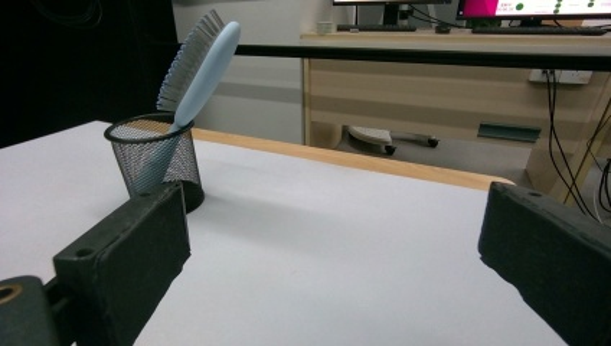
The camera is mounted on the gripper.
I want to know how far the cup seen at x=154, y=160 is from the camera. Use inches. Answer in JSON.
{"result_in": 12.5}
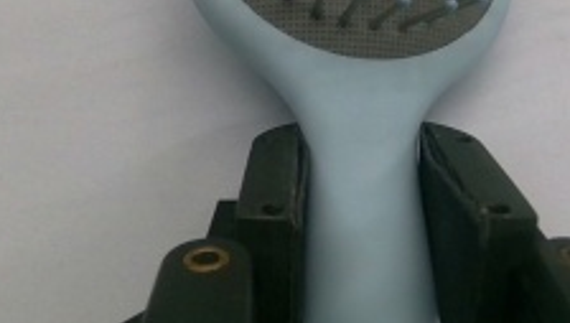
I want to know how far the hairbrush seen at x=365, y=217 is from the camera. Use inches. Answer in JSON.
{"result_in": 3.4}
